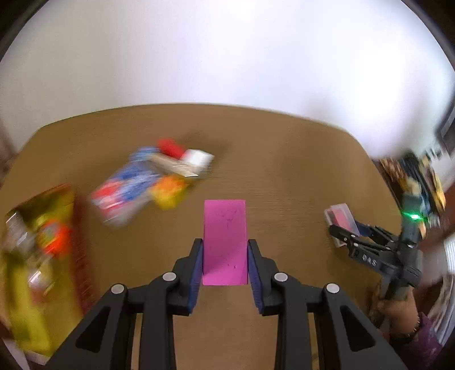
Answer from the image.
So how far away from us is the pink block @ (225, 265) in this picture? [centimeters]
10.3 cm

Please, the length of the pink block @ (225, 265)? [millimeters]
56 mm

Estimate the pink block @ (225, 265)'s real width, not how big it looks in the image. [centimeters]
2.8 cm

